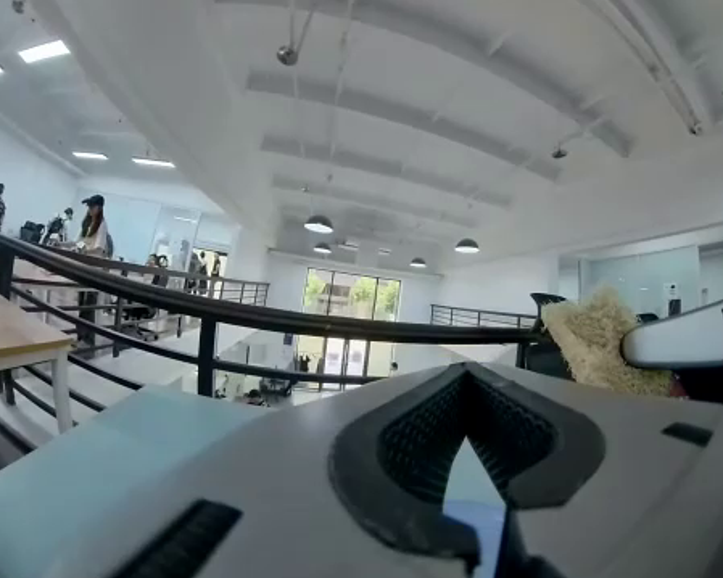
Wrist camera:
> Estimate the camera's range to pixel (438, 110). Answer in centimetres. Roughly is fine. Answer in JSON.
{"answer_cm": 286}
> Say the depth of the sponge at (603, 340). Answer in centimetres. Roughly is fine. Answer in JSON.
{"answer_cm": 11}
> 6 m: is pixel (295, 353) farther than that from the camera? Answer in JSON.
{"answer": true}
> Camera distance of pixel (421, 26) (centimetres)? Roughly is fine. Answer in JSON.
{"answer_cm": 149}
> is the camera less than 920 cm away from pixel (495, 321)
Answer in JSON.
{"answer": true}
